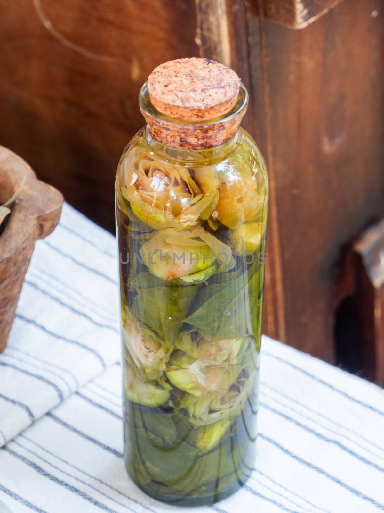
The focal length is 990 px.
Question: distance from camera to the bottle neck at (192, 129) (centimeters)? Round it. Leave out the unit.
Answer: 40

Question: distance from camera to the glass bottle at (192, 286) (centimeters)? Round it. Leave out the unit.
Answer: 43

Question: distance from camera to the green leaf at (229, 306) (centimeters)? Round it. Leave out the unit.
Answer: 44

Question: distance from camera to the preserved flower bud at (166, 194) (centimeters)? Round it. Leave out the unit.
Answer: 41

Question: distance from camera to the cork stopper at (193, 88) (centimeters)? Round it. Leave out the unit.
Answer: 41

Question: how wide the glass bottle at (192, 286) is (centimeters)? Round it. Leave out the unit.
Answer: 6

